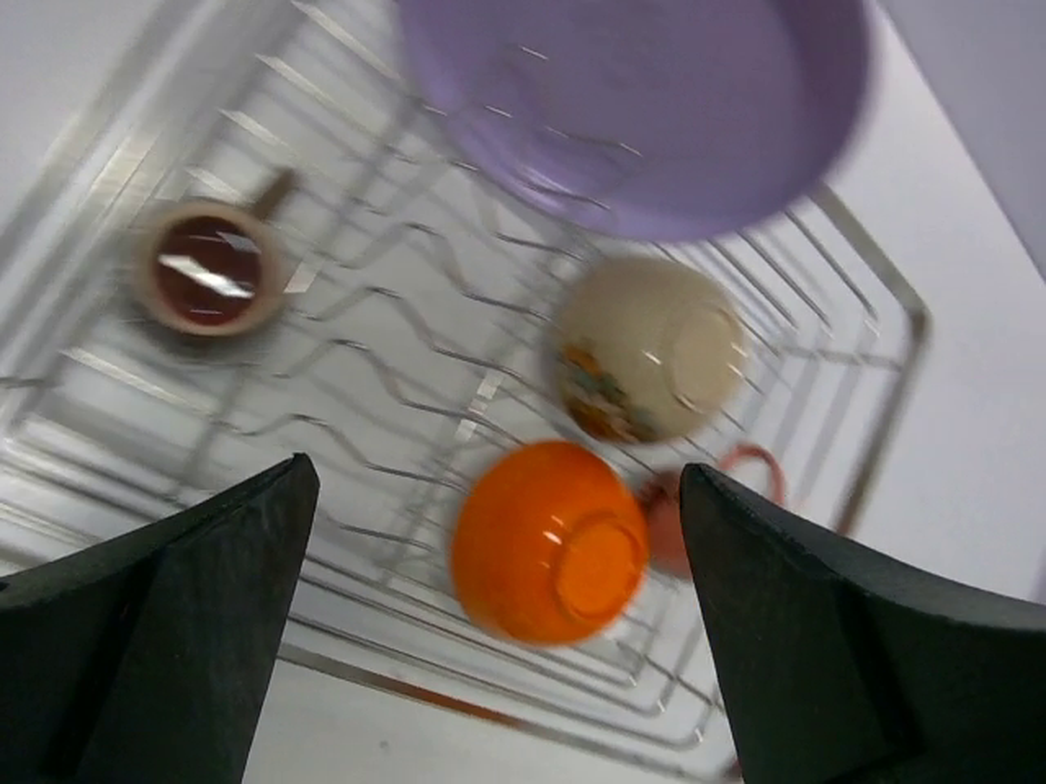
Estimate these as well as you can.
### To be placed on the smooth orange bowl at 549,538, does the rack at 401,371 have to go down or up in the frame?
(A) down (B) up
A

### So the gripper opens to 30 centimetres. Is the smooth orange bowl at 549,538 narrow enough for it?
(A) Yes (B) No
A

